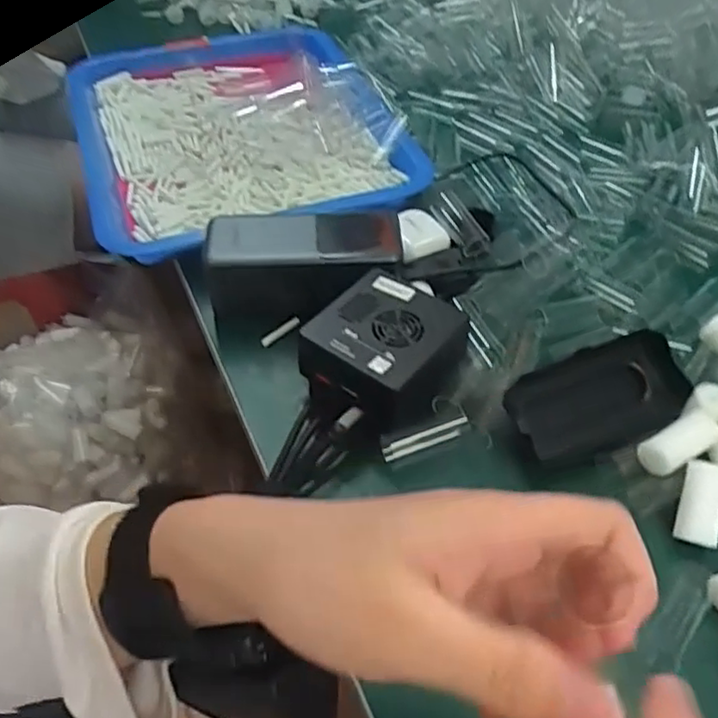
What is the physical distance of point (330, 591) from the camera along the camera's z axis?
0.598 ft

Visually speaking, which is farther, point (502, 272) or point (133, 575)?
point (502, 272)

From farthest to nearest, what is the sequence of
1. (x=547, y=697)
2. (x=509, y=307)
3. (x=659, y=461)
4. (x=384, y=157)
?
1. (x=384, y=157)
2. (x=509, y=307)
3. (x=659, y=461)
4. (x=547, y=697)

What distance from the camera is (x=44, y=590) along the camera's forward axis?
248 millimetres

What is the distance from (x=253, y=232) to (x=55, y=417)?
494 mm

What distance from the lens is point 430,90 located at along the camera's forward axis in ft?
2.151

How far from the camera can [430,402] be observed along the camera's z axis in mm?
391

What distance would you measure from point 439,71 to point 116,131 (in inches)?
12.81

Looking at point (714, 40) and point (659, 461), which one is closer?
point (659, 461)

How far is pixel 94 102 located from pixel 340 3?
331 millimetres

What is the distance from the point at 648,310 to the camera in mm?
445

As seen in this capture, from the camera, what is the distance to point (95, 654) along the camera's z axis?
0.787 feet

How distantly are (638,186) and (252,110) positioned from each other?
1.120 feet

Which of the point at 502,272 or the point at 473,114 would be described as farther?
the point at 473,114

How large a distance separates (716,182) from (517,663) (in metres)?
0.508

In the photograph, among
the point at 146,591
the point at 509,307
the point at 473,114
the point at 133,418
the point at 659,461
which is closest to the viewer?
the point at 146,591

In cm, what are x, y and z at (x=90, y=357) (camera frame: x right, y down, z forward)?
(-33.8, -0.2, 84.5)

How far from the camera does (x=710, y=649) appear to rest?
1.009 feet

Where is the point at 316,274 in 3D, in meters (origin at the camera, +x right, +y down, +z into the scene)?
(-0.028, -0.055, 0.438)

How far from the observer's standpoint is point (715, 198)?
21.24 inches

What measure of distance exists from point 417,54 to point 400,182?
21.9cm

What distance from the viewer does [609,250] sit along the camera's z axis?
49.6cm

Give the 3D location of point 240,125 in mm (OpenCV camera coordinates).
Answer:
(-107, -211, 605)
